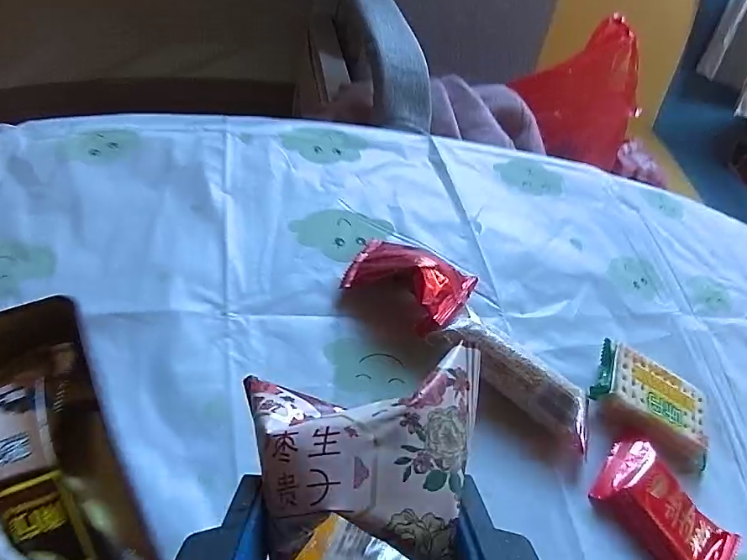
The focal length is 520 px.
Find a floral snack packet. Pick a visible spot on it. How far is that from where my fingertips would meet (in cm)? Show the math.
Where the fingertips would meet: pixel (352, 486), depth ≈ 13.1 cm
Floral snack packet: pixel (384, 465), depth ≈ 10.4 cm
Forward = object depth - fingertip depth = 10.4 - 13.1 = -2.7 cm
Right of the fingertips ≈ 0.7 cm
Down from the fingertips ≈ -1.2 cm
Distance = sqrt(forward^2 + right^2 + down^2) = sqrt((-2.7)^2 + 0.7^2 + (-1.2)^2) = 3.0 cm
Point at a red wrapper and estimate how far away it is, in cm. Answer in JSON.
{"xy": [636, 484], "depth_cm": 25.6}
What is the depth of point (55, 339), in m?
0.201
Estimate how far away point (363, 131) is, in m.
0.392
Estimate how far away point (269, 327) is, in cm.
27.5
